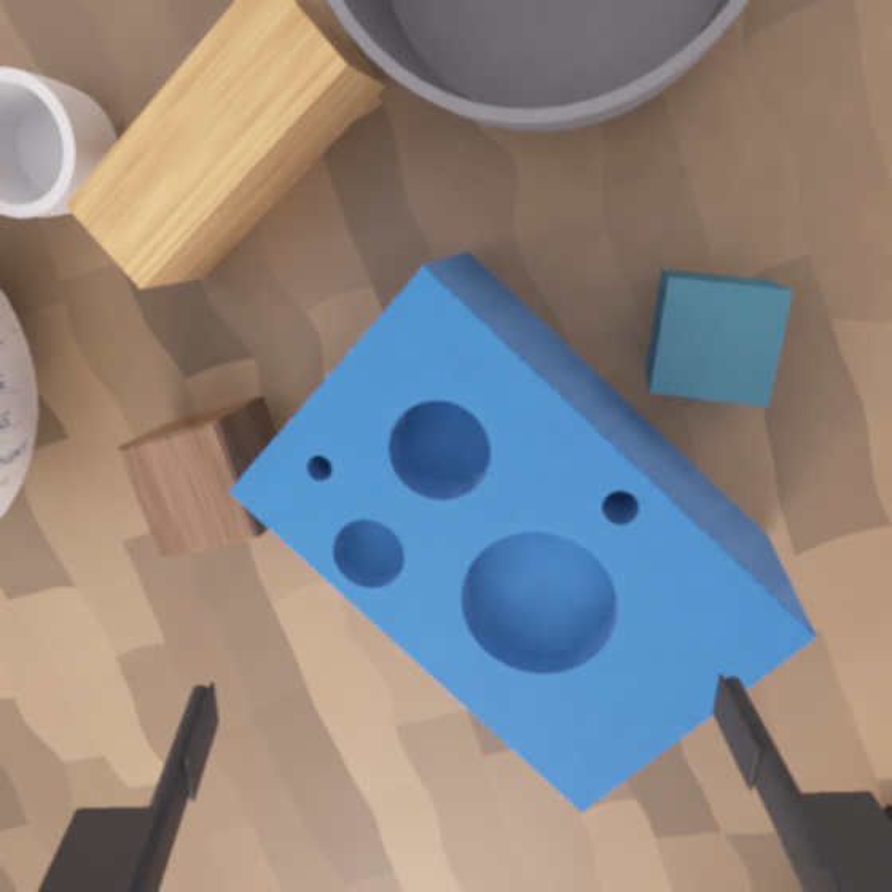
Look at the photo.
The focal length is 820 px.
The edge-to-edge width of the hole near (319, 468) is 0.3 inches.
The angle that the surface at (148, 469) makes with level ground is 0 deg.
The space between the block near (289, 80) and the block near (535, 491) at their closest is 2.5 inches.
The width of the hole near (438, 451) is 1.2 inches.
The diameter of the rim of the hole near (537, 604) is 1.9 inches.
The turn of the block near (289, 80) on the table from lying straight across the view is 42 deg.
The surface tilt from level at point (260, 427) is 90 deg.
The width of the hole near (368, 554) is 0.9 inches.
